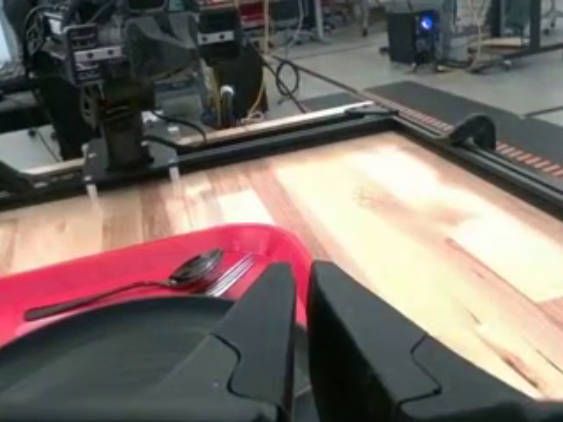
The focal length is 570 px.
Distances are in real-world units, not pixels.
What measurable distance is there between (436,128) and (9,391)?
1.861 feet

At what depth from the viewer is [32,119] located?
3.577 feet

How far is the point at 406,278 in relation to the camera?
0.454 meters

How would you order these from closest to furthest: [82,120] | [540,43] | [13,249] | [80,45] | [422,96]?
[80,45] → [13,249] → [82,120] → [422,96] → [540,43]

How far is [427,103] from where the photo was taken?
397.2 centimetres

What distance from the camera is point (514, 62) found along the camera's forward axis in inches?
185.15

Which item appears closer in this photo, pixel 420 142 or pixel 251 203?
pixel 251 203

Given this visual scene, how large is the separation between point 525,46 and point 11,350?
502.5 centimetres

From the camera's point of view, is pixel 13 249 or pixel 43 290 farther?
pixel 13 249

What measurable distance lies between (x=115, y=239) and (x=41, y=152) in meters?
0.612

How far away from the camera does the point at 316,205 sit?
0.603 meters

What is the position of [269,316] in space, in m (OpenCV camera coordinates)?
(-0.002, 0.015, 0.080)

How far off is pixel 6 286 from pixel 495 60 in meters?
4.765

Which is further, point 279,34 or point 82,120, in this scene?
point 279,34

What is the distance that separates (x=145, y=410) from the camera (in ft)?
0.115

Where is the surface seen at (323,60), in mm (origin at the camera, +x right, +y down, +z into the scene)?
(381, -1382, 5273)

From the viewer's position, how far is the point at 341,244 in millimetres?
517

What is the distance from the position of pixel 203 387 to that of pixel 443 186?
57.6 centimetres

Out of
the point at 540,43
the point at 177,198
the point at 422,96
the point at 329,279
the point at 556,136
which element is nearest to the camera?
the point at 329,279

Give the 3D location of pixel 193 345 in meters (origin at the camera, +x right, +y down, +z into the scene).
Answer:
(-0.056, 0.084, 0.360)

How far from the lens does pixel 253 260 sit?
0.498 metres

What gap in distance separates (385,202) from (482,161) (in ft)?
0.397

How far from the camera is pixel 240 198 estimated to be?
0.651 metres
